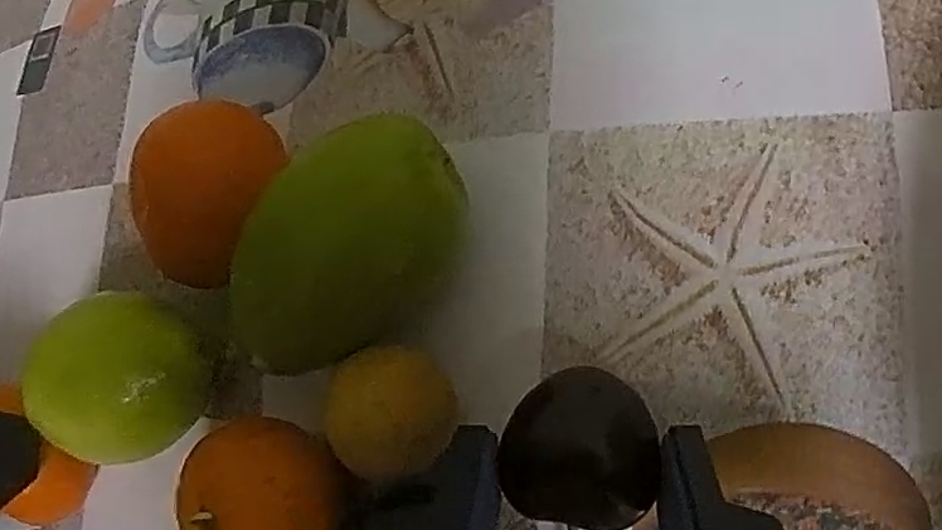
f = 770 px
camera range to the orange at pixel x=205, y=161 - 14.0 centimetres
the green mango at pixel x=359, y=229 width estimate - 3.5 centimetres
